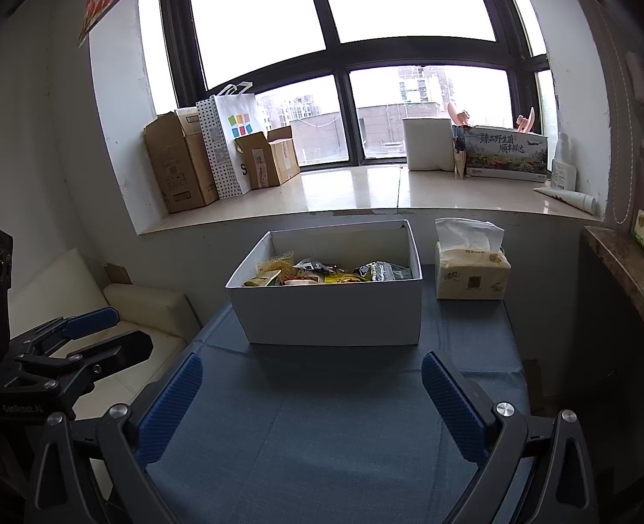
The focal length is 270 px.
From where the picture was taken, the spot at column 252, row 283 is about 43.0 centimetres away.
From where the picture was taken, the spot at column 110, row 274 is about 106.7 centimetres away.
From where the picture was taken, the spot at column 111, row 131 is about 66.2 centimetres away.
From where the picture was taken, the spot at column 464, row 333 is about 37.3 centimetres away.
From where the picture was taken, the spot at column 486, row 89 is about 73.4 centimetres away.
